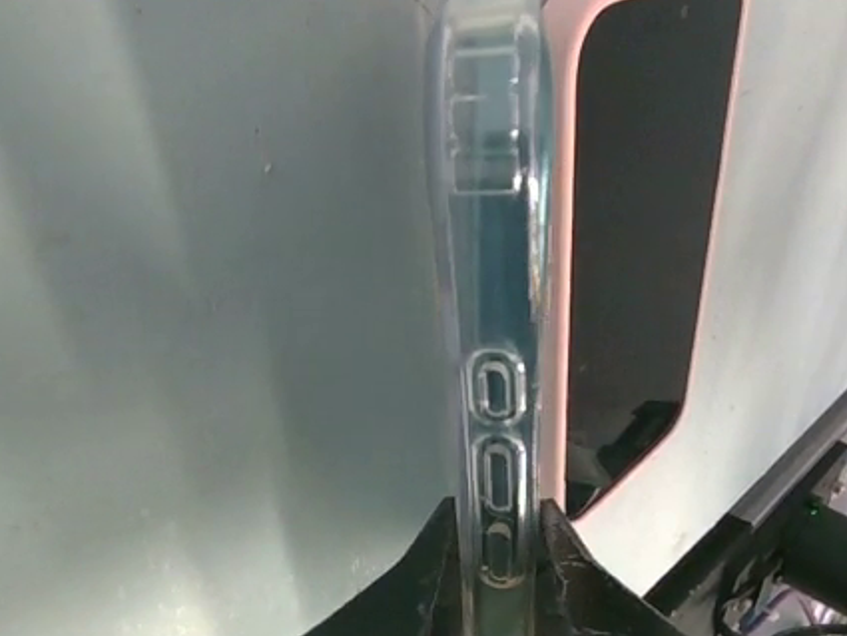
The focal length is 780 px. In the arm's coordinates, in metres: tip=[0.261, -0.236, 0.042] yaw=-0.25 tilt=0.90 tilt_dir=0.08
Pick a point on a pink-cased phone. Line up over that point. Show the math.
Pink-cased phone: at (572, 8)
Spot straight below the gripper: (372, 444)
Offset right in the image ≈ 0.053 m
Offset up in the image ≈ 0.079 m
Image right, in the arm's axes = (cos(yaw), sin(yaw)) = (cos(-0.25), sin(-0.25)) = (0.969, -0.247)
Image up, in the arm's axes = (-sin(yaw), cos(yaw)) = (0.247, 0.969)
Move = offset right × image right + offset up × image up = 0.053 × (0.969, -0.247) + 0.079 × (0.247, 0.969) = (0.071, 0.063) m
New position = tip + move = (0.261, -0.236) + (0.071, 0.063) = (0.332, -0.173) m
Length of the move = √(0.071² + 0.063²) = 0.095 m
Lined up before the move (within 0.02 m)? 0.095 ≥ 0.02, so no
